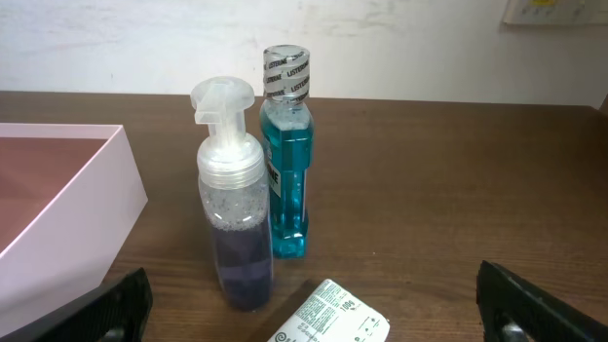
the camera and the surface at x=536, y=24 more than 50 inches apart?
No

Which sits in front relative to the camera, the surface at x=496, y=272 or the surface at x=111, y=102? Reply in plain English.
The surface at x=496, y=272 is in front.

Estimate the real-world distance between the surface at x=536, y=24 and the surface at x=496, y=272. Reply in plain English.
Approximately 25 inches.

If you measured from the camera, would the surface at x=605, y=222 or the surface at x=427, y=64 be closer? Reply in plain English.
The closer one is the surface at x=605, y=222.

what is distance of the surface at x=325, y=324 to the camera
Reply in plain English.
8 inches from the camera.

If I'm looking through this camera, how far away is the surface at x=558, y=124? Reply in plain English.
I'd say 21 inches.

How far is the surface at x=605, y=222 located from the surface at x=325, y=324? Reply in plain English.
Just about 13 inches.

